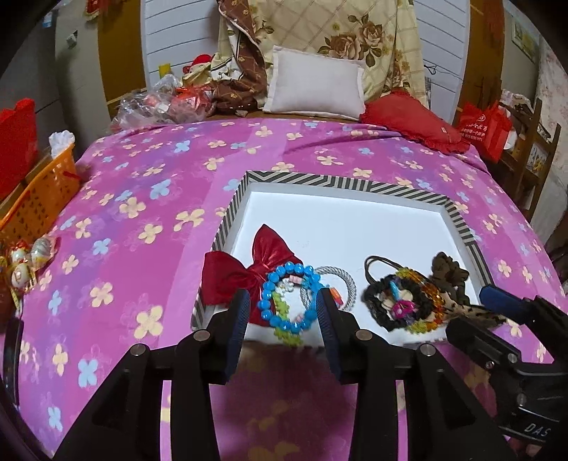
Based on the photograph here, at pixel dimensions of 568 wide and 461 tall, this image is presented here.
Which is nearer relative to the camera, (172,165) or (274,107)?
(172,165)

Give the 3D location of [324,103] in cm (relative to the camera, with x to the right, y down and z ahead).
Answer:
(15.1, -51.1, 70.1)

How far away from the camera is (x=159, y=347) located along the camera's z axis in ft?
0.532

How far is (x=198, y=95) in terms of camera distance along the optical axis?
674mm

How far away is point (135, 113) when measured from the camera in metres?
0.561

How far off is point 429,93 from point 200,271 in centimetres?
130.3

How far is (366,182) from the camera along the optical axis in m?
0.287

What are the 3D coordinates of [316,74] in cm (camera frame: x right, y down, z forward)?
(13.0, -66.2, 69.2)

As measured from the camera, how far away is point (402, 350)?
0.065 m

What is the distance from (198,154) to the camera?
41.5cm

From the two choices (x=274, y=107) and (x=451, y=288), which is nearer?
(x=451, y=288)

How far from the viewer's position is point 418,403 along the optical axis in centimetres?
4.3

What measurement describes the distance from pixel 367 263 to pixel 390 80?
94.8 centimetres

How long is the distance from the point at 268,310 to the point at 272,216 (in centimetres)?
13.6

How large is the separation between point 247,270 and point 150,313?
0.377ft

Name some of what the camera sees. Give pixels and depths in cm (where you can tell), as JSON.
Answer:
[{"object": "orange basket", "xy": [38, 198]}, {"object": "blue bead bracelet", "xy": [264, 304]}, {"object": "brown scrunchie", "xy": [449, 271], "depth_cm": 20.1}, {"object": "silver ring bracelet", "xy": [350, 283]}, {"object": "red bow", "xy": [245, 271], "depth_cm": 19.4}, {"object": "red bag", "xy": [484, 128]}]

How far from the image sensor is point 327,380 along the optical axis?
0.152 metres

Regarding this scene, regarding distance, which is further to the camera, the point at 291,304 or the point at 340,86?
the point at 340,86
